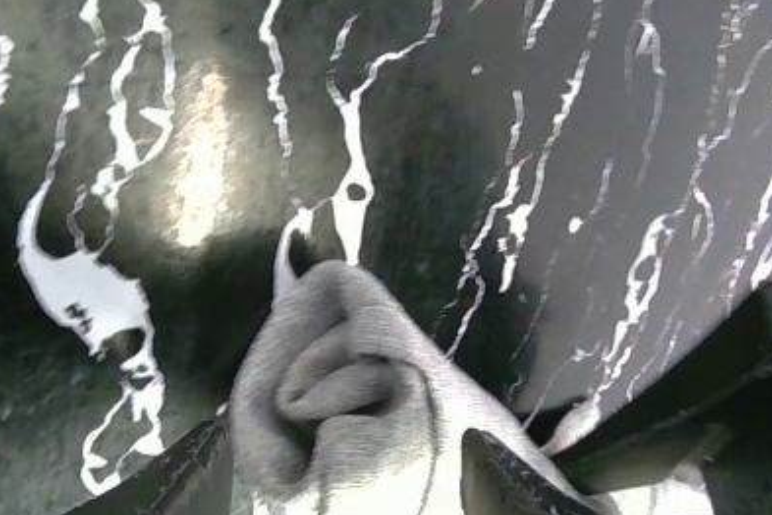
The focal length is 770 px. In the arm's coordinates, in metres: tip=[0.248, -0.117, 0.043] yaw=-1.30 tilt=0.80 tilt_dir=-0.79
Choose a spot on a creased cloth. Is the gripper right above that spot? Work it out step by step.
Creased cloth: pixel (350, 411)
Going straight down, the gripper lands at: (261, 379)
Offset right in the image ≈ 0.013 m
Offset up in the image ≈ -0.007 m
Image right, in the arm's axes = (cos(yaw), sin(yaw)) = (cos(-1.30), sin(-1.30)) = (0.267, -0.964)
Image up, in the arm's axes = (-sin(yaw), cos(yaw)) = (0.964, 0.267)
Move = offset right × image right + offset up × image up = 0.013 × (0.267, -0.964) + (-0.007) × (0.964, 0.267) = (-0.003, -0.014) m
Target = tip + move = (0.248, -0.117) + (-0.003, -0.014) = (0.245, -0.131) m
Length of the move = √((-0.003)² + (-0.014)²) = 0.014 m
Lined up (within 0.02 m)? 0.014 < 0.02, so yes
